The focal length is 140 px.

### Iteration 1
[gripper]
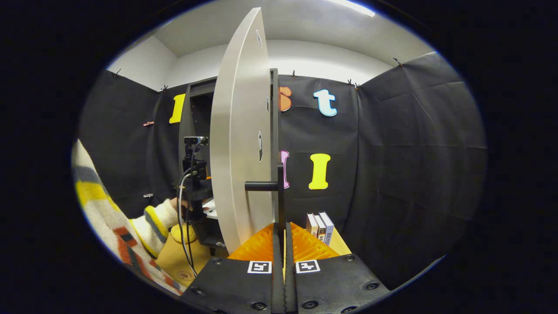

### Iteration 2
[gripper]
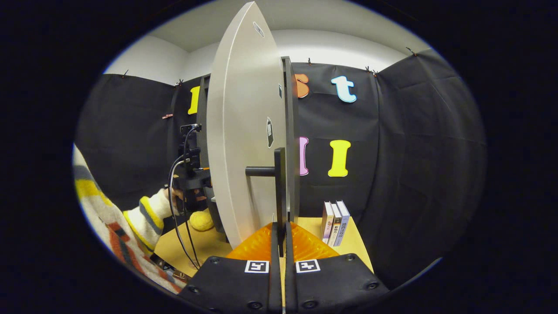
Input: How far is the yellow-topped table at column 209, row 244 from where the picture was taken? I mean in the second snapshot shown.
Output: 0.613 m
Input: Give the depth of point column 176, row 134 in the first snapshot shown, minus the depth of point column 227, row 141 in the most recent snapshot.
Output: 0.783 m
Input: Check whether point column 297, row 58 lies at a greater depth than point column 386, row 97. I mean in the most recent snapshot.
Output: Yes
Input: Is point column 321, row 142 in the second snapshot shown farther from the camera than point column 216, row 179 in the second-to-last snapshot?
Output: Yes
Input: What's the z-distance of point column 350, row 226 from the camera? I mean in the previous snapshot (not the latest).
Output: 0.981 m
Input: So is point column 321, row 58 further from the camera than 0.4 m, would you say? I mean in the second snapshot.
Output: Yes
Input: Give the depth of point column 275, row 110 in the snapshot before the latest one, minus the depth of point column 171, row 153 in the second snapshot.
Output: -0.623 m
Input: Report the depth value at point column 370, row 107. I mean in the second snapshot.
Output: 0.830 m
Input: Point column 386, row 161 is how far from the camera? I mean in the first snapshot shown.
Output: 0.752 m
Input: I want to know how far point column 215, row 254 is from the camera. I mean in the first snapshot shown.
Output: 0.518 m
